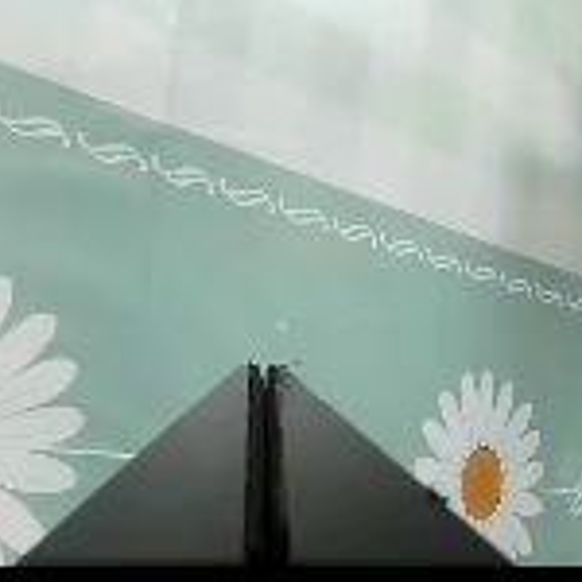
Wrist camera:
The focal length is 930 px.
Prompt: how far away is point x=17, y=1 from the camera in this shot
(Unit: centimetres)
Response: Looks like 33.1 cm.

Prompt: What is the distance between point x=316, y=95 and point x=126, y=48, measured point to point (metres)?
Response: approx 0.106 m

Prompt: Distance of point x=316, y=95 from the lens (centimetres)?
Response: Close to 43.5 cm.

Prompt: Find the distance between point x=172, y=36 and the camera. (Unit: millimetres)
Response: Roughly 379 mm.

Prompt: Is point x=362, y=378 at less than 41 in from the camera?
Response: yes

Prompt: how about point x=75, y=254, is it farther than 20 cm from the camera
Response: yes

